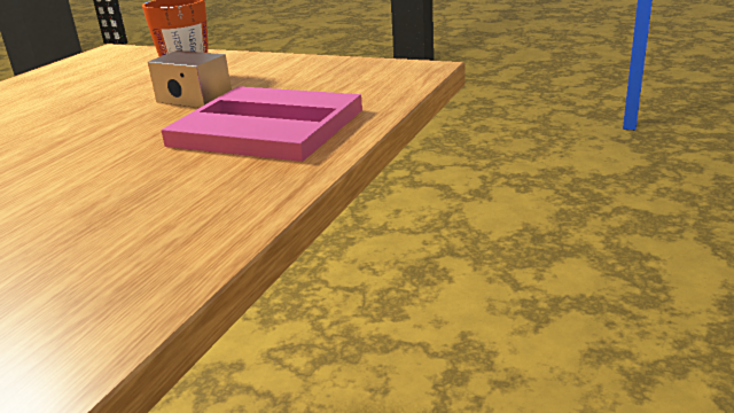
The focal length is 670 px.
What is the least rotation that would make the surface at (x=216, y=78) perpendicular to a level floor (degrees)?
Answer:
Approx. 0°.
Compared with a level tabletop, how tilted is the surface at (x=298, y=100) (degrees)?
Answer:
Approx. 1°.
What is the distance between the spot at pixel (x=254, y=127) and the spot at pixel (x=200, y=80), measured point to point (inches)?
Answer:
Approx. 5 inches.
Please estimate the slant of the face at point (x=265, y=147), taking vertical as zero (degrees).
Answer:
Approx. 0°.
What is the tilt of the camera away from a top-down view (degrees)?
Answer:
Approx. 63°.
